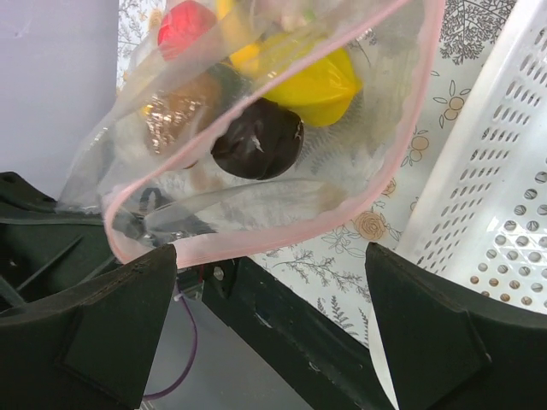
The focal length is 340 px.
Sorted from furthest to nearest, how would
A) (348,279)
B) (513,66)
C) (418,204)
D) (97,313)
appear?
(348,279), (418,204), (513,66), (97,313)

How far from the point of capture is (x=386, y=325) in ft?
0.40

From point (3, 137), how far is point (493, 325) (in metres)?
0.68

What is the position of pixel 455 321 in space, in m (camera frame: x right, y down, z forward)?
(0.041, 0.026, 0.076)

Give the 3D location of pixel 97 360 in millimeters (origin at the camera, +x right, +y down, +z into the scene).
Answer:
(-44, 38, 83)

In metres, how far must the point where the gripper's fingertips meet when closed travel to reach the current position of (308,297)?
0.23

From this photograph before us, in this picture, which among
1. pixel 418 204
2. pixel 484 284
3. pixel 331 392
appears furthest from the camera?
pixel 331 392

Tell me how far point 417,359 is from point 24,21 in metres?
0.64

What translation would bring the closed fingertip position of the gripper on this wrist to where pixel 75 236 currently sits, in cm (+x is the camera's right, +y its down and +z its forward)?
(-11.4, -0.3, 4.4)

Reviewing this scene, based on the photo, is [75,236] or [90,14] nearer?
[75,236]

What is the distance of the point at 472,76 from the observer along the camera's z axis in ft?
0.75

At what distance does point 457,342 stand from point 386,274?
0.05m

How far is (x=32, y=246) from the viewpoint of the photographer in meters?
0.20

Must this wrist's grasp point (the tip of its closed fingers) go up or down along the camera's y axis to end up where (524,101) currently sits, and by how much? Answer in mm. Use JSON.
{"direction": "up", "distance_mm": 78}

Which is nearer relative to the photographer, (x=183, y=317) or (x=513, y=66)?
(x=513, y=66)

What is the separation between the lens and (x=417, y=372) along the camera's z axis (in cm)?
9.6

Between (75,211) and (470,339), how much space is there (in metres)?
0.21

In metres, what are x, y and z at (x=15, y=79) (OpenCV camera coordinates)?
(-0.394, -0.197, 0.507)

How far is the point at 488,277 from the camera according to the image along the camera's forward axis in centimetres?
23.8

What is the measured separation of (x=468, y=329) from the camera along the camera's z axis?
0.07m

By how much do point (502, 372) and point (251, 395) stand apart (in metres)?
0.47

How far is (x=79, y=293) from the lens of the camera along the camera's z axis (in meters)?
0.09

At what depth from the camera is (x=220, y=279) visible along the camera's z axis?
0.46m

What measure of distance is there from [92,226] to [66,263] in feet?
0.10

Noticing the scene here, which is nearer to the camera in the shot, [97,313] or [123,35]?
[97,313]

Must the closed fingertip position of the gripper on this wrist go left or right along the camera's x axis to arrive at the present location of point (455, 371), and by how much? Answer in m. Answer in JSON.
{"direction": "right", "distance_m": 0.043}

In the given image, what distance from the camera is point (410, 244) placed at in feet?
0.63
